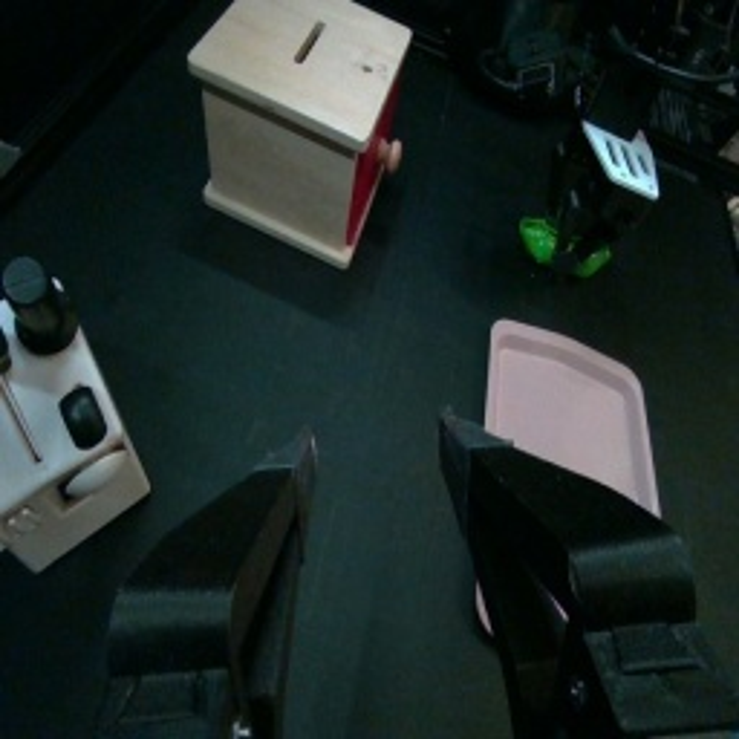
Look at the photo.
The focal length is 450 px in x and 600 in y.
Q: am i right that the spot at column 18, row 538 is further from camera than the spot at column 368, row 368
Answer yes or no.
A: no
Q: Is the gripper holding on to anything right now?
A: No, its jaws are open with nothing held between them.
Q: Which sits closer to the camera, the spot located at column 538, row 241 or the spot at column 134, row 457, in this frame?
A: spot at column 134, row 457
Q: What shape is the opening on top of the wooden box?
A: A narrow, elongated slot
Q: How far away from the viewer does the spot at column 665, row 223 sit, in cm? Leave out the unit.
A: 54.8
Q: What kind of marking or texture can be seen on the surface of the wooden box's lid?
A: Light wood grain
Q: Please compute the straight-line distance between the spot at column 665, row 223 and the spot located at column 538, row 241. [cm] Leave out the unit.
A: 21.0
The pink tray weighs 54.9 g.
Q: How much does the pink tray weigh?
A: 54.9 g
